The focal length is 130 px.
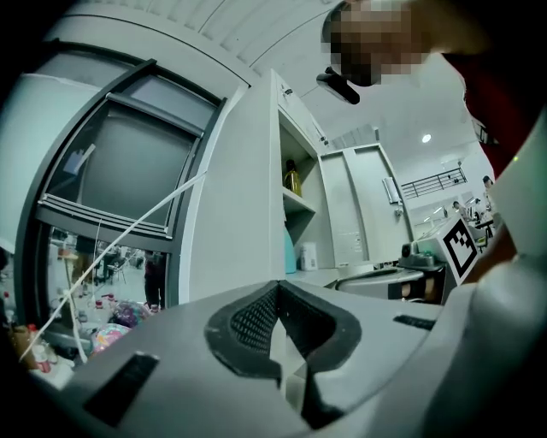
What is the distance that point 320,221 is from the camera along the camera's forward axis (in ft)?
1.41

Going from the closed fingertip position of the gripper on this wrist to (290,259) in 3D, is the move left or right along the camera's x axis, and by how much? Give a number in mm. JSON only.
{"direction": "right", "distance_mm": 35}

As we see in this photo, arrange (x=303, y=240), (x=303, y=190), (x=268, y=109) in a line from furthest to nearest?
(x=303, y=190) > (x=303, y=240) > (x=268, y=109)

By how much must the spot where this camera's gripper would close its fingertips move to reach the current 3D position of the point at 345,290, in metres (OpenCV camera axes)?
(0.074, 0.030, 0.015)

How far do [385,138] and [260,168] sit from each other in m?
6.31

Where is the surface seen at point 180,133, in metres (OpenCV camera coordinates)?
(-0.721, -0.656, 0.761)

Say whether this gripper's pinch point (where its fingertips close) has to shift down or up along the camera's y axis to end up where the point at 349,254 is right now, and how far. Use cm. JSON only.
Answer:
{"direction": "down", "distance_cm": 5.6}

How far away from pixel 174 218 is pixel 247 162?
2.102ft

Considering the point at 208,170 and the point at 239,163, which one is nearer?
the point at 239,163

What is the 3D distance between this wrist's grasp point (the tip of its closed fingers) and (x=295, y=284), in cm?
1.4

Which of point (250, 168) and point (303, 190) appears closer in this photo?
point (250, 168)

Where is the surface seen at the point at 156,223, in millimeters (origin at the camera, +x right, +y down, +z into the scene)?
(-671, 34, 589)

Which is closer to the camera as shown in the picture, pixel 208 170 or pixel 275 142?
pixel 275 142

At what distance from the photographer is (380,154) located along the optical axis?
0.38 metres

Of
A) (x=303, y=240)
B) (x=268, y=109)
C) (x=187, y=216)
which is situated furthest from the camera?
(x=187, y=216)

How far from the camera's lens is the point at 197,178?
513 mm

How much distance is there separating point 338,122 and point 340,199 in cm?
192.9

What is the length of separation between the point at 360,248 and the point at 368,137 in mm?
5801

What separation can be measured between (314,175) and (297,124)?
0.661 feet

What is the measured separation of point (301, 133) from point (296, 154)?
0.10m

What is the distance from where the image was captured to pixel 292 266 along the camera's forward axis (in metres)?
0.34

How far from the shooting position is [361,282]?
118 mm

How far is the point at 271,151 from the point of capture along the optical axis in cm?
21.7

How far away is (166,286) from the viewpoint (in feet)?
1.95

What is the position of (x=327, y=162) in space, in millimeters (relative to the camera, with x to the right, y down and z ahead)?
(211, -217, 465)

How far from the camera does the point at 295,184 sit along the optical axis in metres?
0.46

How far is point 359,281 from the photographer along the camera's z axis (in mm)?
124
